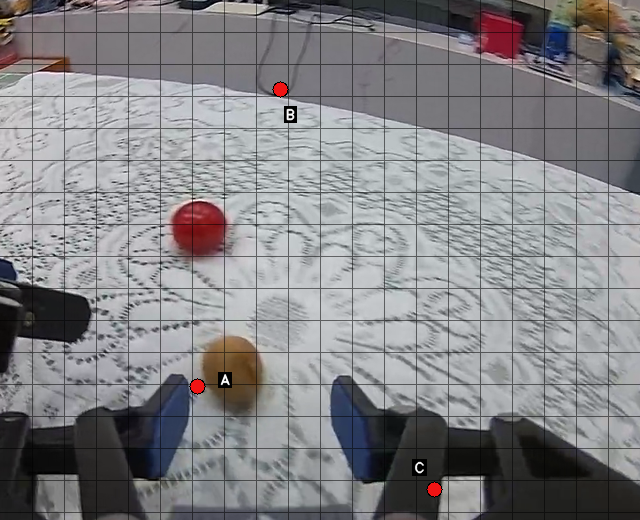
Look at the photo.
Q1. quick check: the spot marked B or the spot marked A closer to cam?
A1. the spot marked A

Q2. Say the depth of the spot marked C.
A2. 6.7 centimeters

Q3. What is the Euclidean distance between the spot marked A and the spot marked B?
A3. 148.1 centimeters

